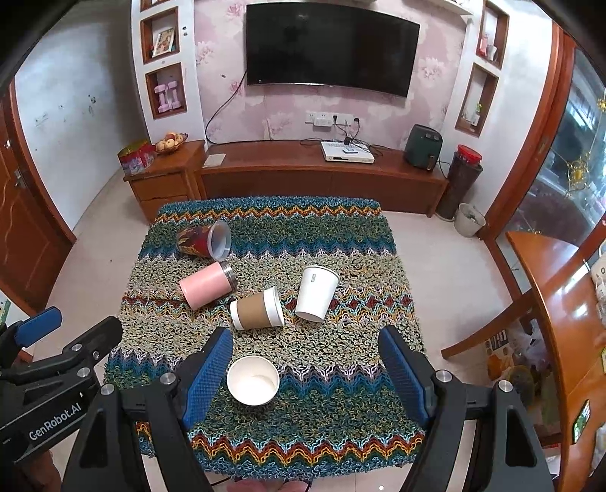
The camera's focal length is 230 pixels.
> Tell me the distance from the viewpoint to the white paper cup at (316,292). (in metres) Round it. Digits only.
0.40
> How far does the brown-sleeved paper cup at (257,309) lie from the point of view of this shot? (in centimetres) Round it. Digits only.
37
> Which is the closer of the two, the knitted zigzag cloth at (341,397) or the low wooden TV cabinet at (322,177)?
knitted zigzag cloth
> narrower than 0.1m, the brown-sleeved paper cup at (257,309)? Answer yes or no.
yes
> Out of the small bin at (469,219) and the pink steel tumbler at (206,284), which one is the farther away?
small bin
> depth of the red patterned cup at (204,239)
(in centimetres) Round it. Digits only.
44
